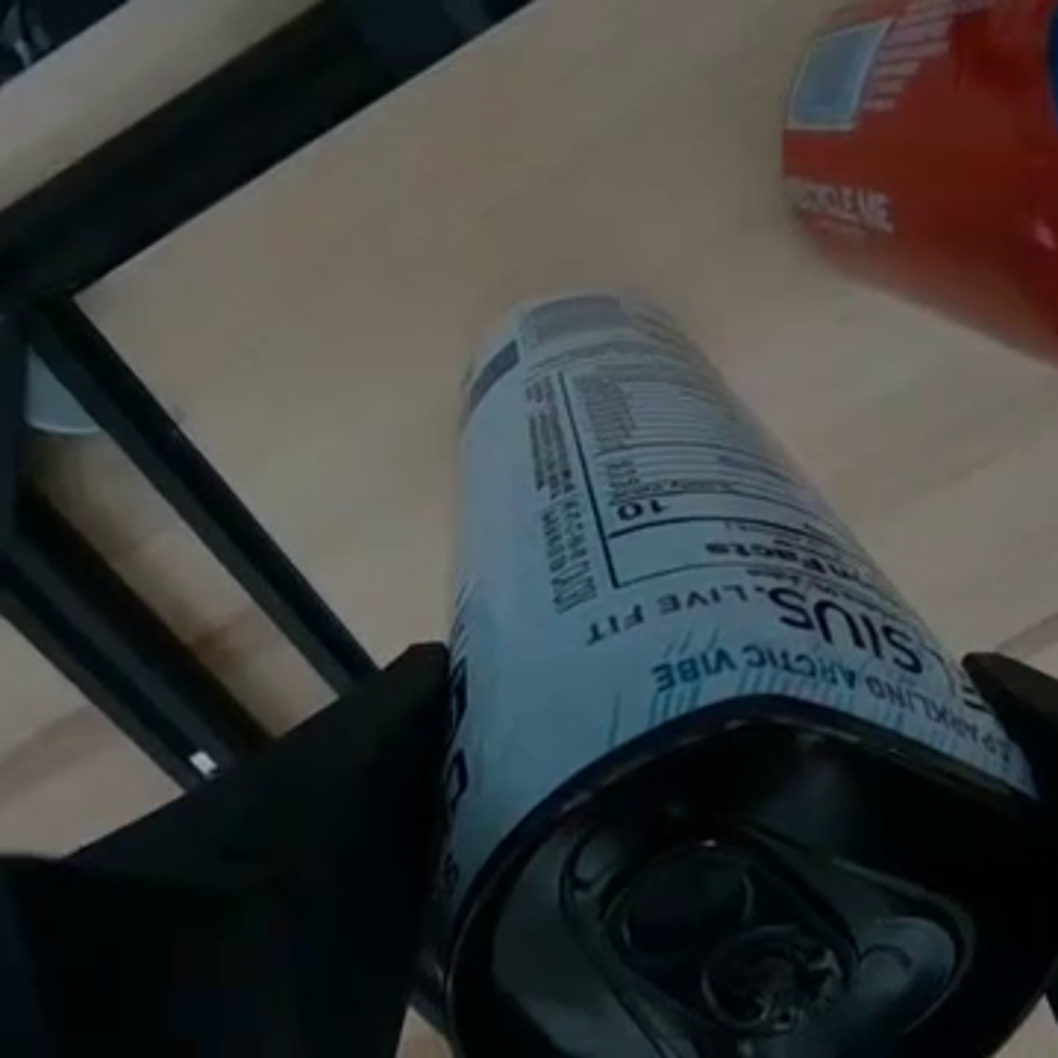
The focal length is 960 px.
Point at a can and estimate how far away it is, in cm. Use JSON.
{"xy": [756, 877], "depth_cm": 7.7}
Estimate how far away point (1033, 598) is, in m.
0.30
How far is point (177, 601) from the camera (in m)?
0.27
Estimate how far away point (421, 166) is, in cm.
18.6
